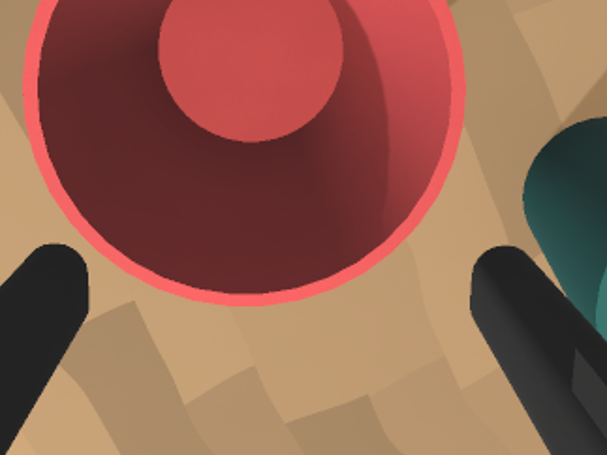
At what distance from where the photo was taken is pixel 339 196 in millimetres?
192

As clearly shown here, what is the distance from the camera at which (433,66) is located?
16.1 cm

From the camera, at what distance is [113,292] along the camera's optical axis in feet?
0.855

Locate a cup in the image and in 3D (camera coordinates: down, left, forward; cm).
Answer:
(243, 89), at (-4.4, 1.9, 23.4)

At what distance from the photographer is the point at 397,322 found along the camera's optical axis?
0.271 meters

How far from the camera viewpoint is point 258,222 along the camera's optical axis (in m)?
0.195

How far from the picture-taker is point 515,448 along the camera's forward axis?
29.2cm

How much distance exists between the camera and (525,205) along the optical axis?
0.254m
